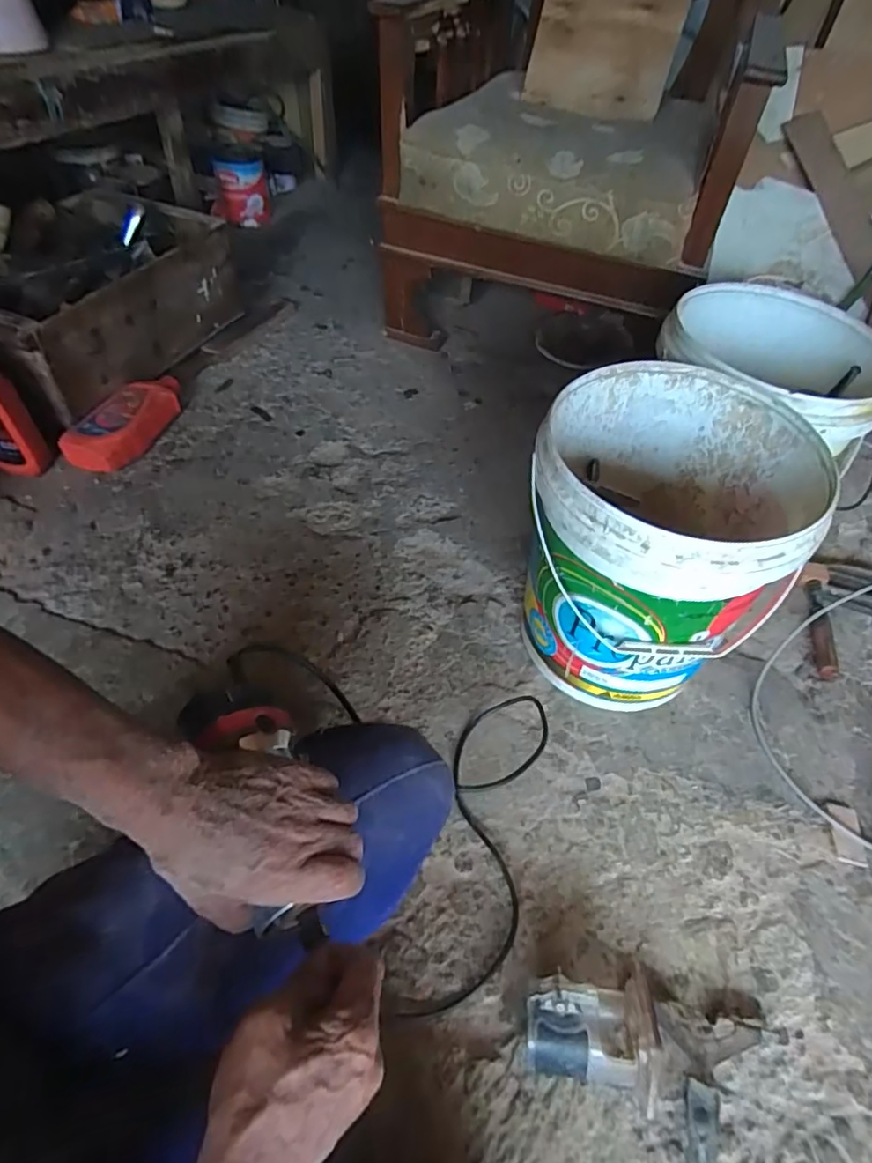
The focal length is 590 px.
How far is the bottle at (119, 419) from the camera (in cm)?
107.4
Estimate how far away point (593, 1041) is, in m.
0.513
